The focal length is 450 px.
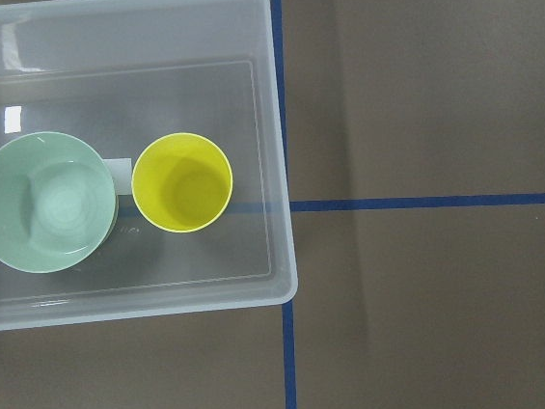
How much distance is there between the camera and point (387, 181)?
1.407 ft

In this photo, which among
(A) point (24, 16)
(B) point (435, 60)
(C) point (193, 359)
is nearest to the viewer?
(A) point (24, 16)

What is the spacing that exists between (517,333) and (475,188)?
0.457ft

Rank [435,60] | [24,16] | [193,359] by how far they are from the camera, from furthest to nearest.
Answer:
[435,60], [193,359], [24,16]

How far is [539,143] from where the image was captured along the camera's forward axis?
1.430 feet

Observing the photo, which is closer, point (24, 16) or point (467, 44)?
point (24, 16)

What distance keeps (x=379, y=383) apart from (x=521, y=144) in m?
0.26

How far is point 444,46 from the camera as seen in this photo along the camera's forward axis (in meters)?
0.45

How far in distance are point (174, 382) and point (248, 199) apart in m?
0.18

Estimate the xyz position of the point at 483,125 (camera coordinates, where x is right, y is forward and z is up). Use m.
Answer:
(0.204, 0.437, 0.076)

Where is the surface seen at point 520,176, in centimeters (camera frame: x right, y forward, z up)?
(23.7, 43.2, 2.7)

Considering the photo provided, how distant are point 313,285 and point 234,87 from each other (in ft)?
0.67

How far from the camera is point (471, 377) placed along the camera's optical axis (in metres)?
0.41

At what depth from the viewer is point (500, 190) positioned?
430 millimetres

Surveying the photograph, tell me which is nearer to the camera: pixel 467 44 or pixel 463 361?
pixel 463 361

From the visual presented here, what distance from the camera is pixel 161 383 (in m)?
0.40

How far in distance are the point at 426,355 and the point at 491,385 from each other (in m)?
0.07

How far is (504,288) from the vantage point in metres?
0.42

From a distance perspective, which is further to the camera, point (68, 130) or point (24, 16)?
point (68, 130)

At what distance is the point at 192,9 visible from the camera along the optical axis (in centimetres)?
36.2

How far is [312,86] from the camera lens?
0.44 metres

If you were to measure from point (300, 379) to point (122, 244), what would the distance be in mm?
207

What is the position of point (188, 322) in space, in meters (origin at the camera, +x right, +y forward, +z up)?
(-0.077, 0.410, -0.109)
